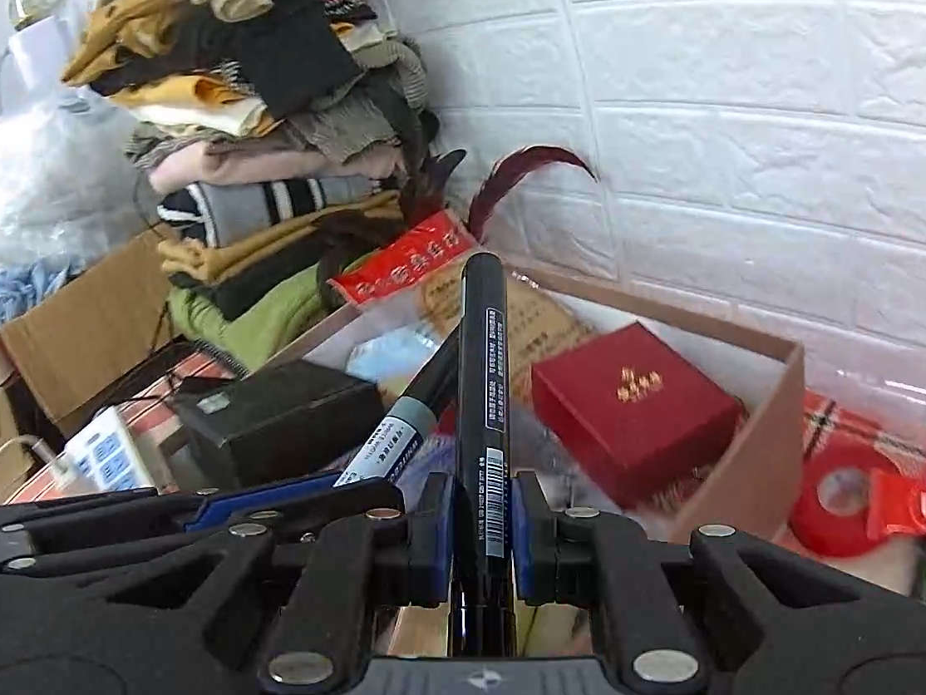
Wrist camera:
Suppose the arm on whichever side of the frame is closer handles the red tape roll. Is that the right-side arm?
Answer: yes
A puck slides from the red tape roll horizontally toward the left border of the image. Will it go over the image's central vertical line?
Answer: yes
If the left and right halves of the photo were swapped, would the red gift box located at (x=636, y=416) end up in the right half?
Answer: no
